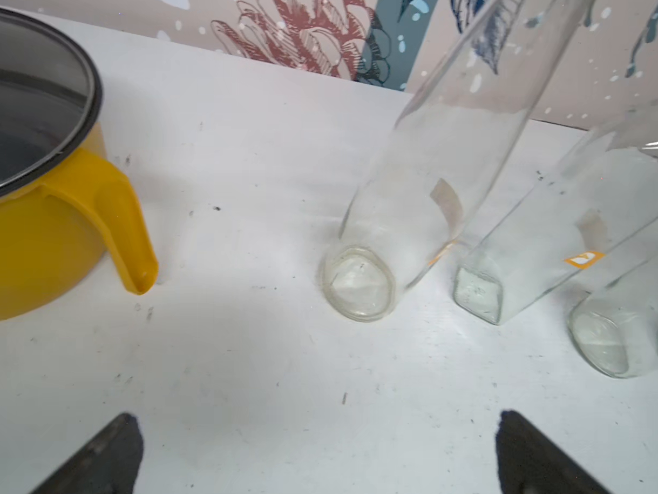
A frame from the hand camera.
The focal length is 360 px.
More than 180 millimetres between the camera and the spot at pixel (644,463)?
Yes.
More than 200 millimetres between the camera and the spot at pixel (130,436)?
No.
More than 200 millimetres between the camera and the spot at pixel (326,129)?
Yes.
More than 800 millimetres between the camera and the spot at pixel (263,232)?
No.
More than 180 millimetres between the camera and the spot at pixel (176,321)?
Yes.
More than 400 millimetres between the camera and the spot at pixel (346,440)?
No.
